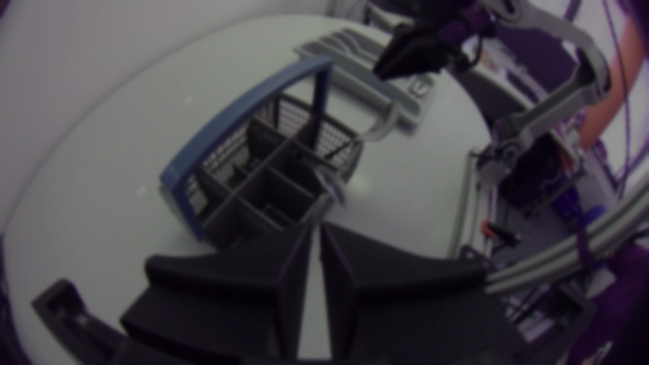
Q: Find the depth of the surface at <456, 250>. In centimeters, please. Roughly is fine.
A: 31 centimeters
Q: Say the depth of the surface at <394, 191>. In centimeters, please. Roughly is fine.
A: 40 centimeters
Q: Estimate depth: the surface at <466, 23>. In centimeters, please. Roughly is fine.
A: 21 centimeters
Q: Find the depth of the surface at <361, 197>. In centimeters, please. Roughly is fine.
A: 38 centimeters
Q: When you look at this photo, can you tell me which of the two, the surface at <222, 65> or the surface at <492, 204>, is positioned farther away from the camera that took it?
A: the surface at <222, 65>
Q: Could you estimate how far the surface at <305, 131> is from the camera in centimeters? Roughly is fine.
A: 30 centimeters
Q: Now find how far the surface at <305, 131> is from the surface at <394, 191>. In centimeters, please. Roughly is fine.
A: 21 centimeters
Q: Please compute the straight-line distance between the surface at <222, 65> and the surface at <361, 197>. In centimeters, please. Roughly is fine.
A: 49 centimeters
